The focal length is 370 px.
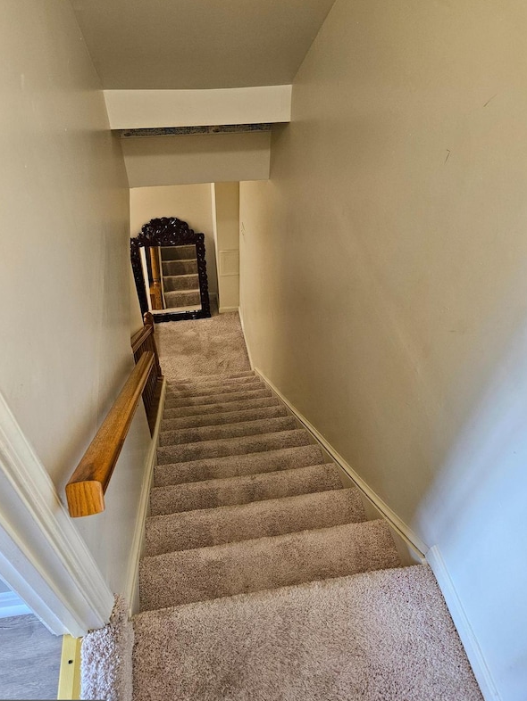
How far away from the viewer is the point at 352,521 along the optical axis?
1.49 metres

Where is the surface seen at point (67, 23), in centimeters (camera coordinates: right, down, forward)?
(-66, -111, 130)

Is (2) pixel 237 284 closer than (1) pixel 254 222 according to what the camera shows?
No

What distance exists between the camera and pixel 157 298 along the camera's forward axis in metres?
5.97

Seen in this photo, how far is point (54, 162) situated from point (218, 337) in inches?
194

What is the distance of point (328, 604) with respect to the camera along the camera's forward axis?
3.38ft

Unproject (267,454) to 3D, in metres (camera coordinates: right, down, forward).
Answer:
(0.02, 0.57, 2.02)

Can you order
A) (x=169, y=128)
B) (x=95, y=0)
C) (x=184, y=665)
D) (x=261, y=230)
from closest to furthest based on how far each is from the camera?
(x=184, y=665) < (x=95, y=0) < (x=169, y=128) < (x=261, y=230)

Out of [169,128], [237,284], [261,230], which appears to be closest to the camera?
[169,128]

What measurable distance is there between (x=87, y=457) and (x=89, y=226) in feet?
2.82

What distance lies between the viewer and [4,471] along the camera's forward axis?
1.90ft

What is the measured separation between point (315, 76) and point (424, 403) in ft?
5.19

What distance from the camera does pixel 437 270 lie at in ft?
2.97

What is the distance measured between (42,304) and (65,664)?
0.85m

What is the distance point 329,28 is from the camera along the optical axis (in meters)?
1.51

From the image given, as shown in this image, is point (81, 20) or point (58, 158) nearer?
point (58, 158)

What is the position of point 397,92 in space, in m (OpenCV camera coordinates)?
(0.36, -0.68, 1.00)

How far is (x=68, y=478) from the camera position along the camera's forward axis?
0.77m

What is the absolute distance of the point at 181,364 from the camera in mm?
5367

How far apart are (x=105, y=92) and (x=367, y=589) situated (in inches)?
101

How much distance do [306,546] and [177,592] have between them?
44 cm

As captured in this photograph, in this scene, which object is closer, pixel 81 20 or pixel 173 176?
pixel 81 20

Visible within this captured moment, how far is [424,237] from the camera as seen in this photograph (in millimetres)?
942
